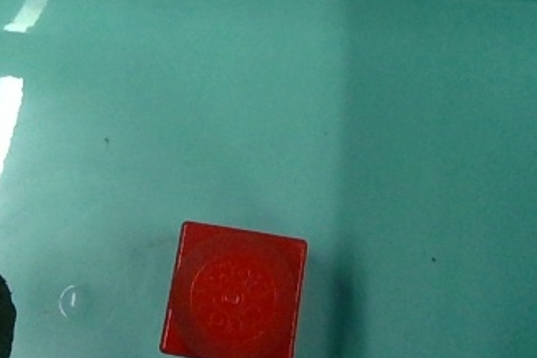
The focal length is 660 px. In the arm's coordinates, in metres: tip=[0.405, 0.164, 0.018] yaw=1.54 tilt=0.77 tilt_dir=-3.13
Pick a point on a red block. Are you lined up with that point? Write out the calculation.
Red block: pixel (234, 296)
Going straight down, the gripper lands at: (280, 254)
Error right in the picture: about -0.010 m
Error up in the picture: about -0.009 m
Picture right, in the arm's axes = (cos(yaw), sin(yaw)) = (cos(1.54), sin(1.54)) = (0.031, 1.000)
Picture up, in the arm's axes = (-sin(yaw), cos(yaw)) = (-1.000, 0.031)
Move = error right * picture right + error up * picture up = -0.010 * (0.031, 1.000) + (-0.009) * (-1.000, 0.031) = (0.009, -0.010) m
Goal = tip + move = (0.405, 0.164) + (0.009, -0.010) = (0.414, 0.154) m
Length of the move = sqrt(0.009^2 + (-0.010)^2) = 0.013 m
Lined up (within 0.02 m)? 0.013 < 0.02, so yes
